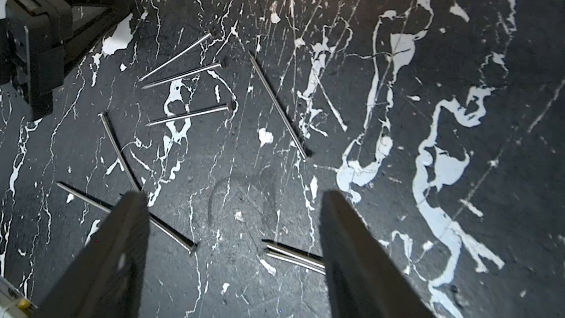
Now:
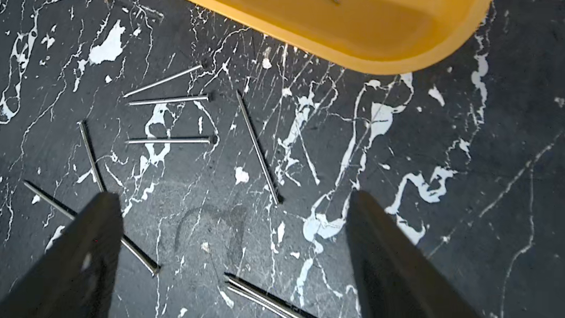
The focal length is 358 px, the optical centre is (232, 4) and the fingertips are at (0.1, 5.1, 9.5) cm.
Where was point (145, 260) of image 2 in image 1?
[181, 240]
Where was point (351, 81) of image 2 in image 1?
[364, 17]
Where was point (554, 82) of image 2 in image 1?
out of view
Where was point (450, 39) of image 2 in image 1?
out of view
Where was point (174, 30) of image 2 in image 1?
[179, 5]
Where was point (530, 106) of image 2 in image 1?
out of view
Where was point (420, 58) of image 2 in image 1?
out of view
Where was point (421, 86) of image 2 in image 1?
[441, 6]
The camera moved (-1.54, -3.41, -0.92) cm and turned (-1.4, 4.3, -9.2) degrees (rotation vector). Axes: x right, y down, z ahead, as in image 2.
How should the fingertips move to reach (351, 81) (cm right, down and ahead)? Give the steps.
Same point in image 1: (364, 17)
Lens distortion: small, but non-square pixels can throw off triangulation
Estimated depth ~ 23.9 cm
Right of the camera ~ 7.9 cm
Down from the camera ~ 4.8 cm
Offset = (right, down, depth) - fingertips = (7.9, 4.8, 23.9) - (0.1, 5.1, 9.5) = (7.8, -0.3, 14.4) cm
Between the fingers? no
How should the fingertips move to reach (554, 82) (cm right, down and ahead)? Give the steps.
Same point in image 1: out of view, so can't triangulate
Estimated depth ~ 20.3 cm
Right of the camera ~ 18.3 cm
Down from the camera ~ 4.1 cm
Offset = (right, down, depth) - fingertips = (18.3, 4.1, 20.3) - (0.1, 5.1, 9.5) = (18.2, -1.0, 10.8) cm
Between the fingers? no
